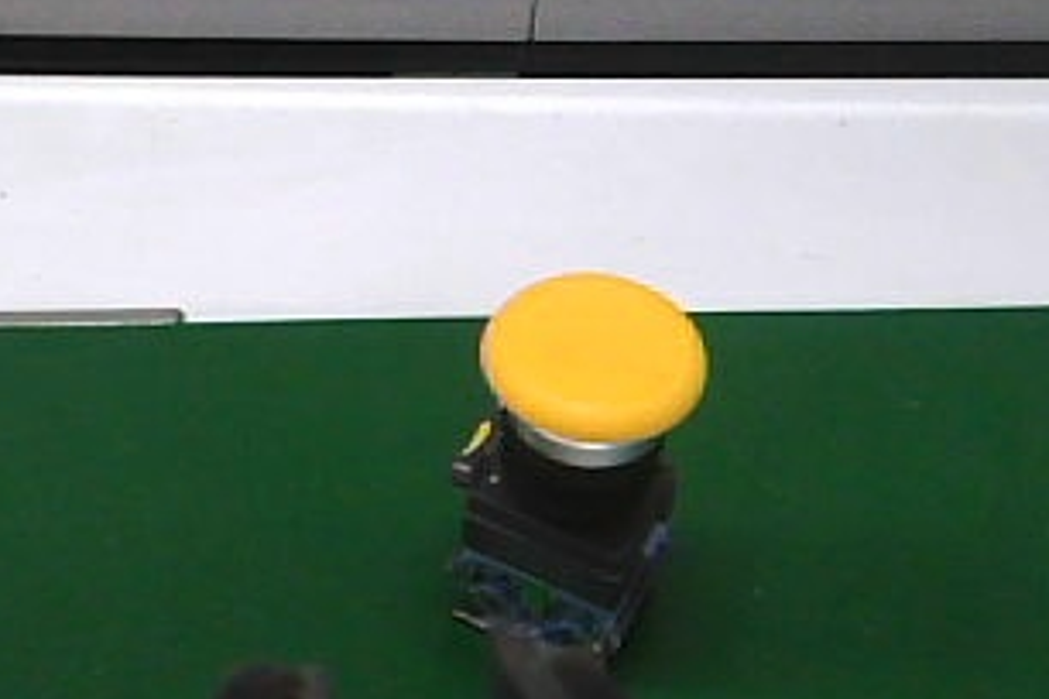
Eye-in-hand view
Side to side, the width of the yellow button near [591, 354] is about 4 centimeters.
